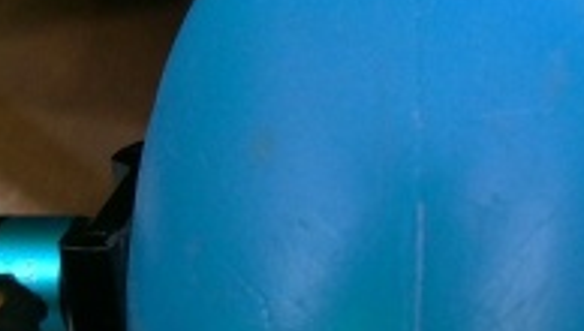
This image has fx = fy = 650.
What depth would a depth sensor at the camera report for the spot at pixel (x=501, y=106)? 67 millimetres
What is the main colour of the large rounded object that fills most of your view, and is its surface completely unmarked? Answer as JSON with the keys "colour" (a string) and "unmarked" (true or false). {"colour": "blue", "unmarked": false}
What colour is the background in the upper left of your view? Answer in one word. Brown
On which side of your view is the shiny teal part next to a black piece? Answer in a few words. On the left side
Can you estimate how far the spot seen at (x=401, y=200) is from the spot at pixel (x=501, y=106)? 15 millimetres
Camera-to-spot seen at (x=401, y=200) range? 65 millimetres
